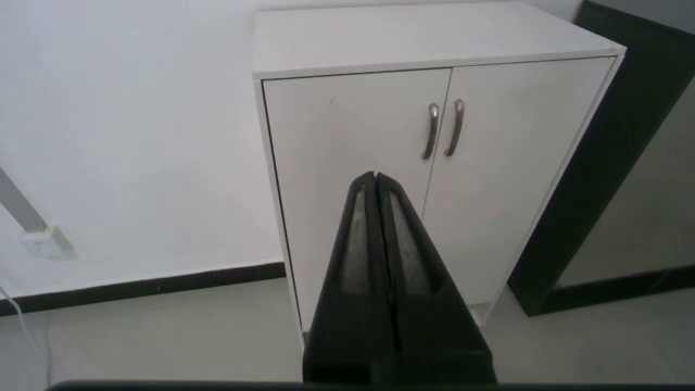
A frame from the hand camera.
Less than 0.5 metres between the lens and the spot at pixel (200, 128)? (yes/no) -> No.
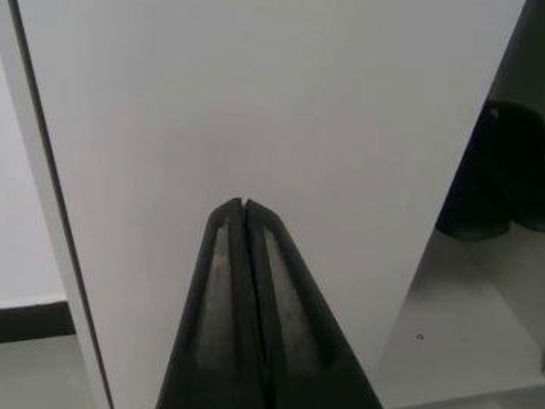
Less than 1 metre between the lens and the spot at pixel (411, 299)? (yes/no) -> Yes.
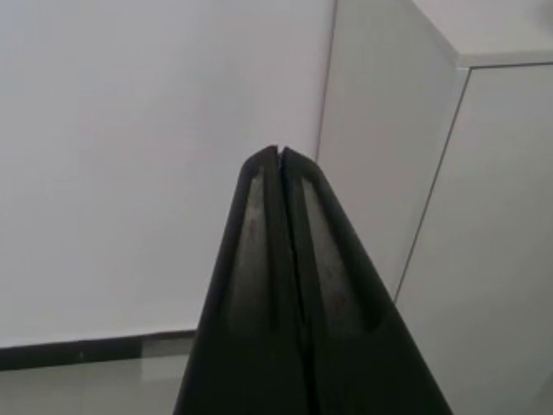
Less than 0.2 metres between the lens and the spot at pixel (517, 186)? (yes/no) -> No.
